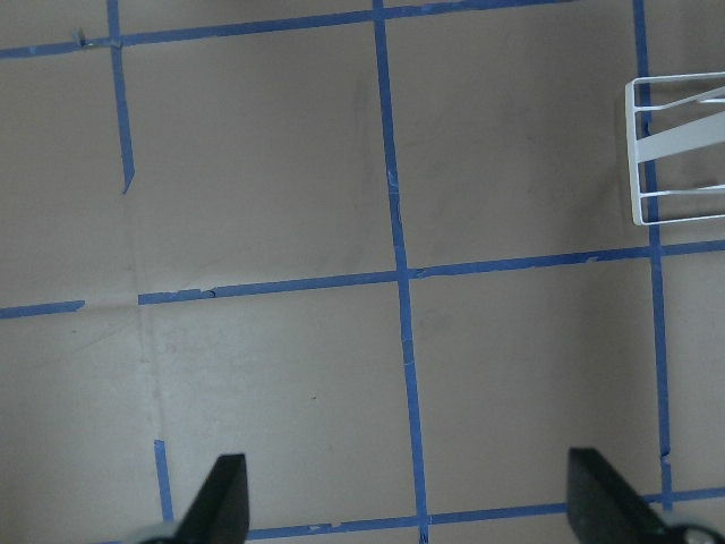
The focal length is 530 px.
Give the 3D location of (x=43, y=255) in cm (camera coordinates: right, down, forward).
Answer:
(-30.4, -1.6, 49.7)

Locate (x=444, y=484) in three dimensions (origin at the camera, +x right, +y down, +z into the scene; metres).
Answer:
(0.077, 0.206, 0.510)

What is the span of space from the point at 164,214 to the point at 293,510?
31.0 centimetres

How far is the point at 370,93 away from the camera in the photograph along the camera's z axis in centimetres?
48.7

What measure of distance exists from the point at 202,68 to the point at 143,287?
21.1 centimetres

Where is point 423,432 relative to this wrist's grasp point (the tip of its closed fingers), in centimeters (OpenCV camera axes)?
(4.4, 9.7, 34.7)

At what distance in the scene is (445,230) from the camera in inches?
19.48

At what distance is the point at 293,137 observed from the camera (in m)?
0.490

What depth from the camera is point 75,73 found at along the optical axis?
486 mm

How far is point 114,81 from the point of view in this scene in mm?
486

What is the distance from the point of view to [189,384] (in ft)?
1.656

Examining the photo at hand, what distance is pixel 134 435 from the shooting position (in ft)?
1.668

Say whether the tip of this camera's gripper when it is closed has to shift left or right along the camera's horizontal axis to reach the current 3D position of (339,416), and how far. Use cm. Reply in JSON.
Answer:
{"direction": "left", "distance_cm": 3.6}

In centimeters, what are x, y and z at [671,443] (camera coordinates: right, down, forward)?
(29.6, 16.6, 50.8)

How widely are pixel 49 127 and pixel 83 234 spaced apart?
0.103m

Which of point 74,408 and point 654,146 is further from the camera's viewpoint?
point 74,408

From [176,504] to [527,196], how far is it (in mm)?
449

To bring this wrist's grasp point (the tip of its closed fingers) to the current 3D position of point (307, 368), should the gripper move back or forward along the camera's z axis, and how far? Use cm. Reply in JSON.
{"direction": "forward", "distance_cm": 34.3}

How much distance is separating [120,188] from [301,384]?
25.1cm

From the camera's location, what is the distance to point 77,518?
51.4 centimetres

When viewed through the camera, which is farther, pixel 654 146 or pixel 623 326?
pixel 623 326

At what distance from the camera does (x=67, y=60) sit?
1.592ft

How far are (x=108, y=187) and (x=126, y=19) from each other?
0.155 meters

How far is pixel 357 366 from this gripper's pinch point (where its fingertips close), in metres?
0.345
